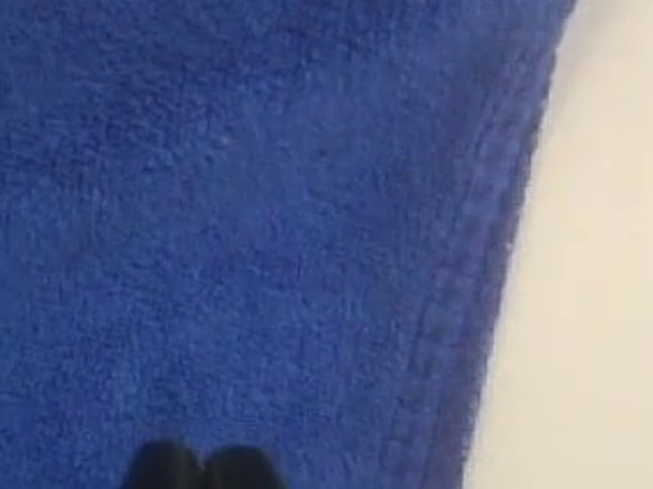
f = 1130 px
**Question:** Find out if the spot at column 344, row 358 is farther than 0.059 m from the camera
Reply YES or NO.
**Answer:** YES

